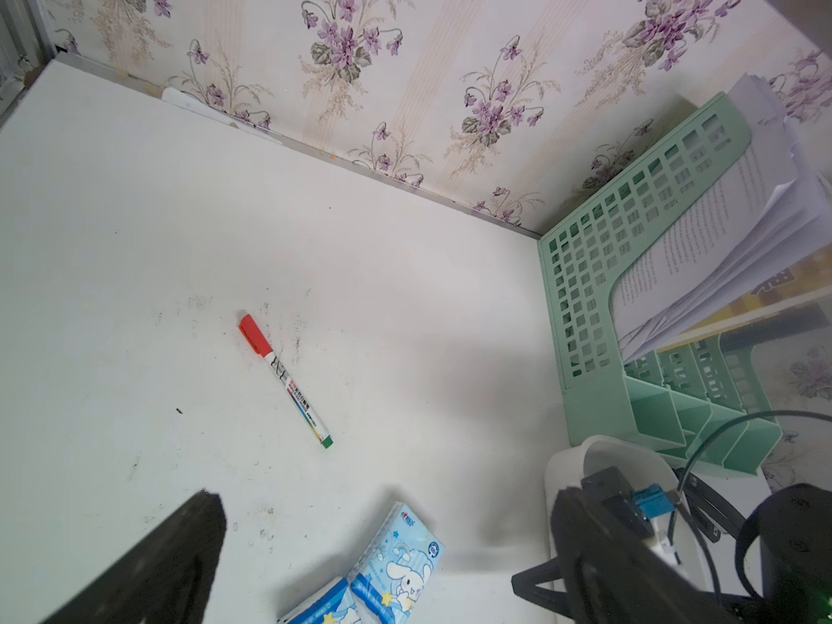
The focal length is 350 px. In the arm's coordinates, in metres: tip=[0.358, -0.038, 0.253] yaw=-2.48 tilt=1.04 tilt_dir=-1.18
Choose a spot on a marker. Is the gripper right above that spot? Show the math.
Marker: pixel (249, 328)
Where the gripper would land: (270, 515)
Offset right in the picture ≈ -0.045 m
Offset up in the picture ≈ 0.148 m
Picture right, in the arm's axes = (cos(yaw), sin(yaw)) = (cos(-2.48), sin(-2.48)) = (-0.789, -0.614)
Picture up, in the arm's axes = (-sin(yaw), cos(yaw)) = (0.614, -0.789)
Move = offset right * picture right + offset up * picture up = -0.045 * (-0.789, -0.614) + 0.148 * (0.614, -0.789) = (0.126, -0.089) m
Goal = tip + move = (0.358, -0.038) + (0.126, -0.089) = (0.484, -0.127) m
Distance to move = sqrt(0.126^2 + (-0.089)^2) = 0.154 m
Lined up (within 0.02 m)? 0.154 >= 0.02, so no
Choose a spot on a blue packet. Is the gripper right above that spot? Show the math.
Blue packet: pixel (394, 568)
Where the gripper would land: (270, 515)
Offset right in the picture ≈ 0.101 m
Offset up in the picture ≈ -0.036 m
Picture right, in the arm's axes = (cos(yaw), sin(yaw)) = (cos(-2.48), sin(-2.48)) = (-0.789, -0.614)
Picture up, in the arm's axes = (-sin(yaw), cos(yaw)) = (0.614, -0.789)
Move = offset right * picture right + offset up * picture up = 0.101 * (-0.789, -0.614) + (-0.036) * (0.614, -0.789) = (-0.102, -0.034) m
Goal = tip + move = (0.358, -0.038) + (-0.102, -0.034) = (0.256, -0.072) m
Distance to move = sqrt((-0.102)^2 + (-0.034)^2) = 0.108 m
Lined up (within 0.02 m)? 0.108 >= 0.02, so no
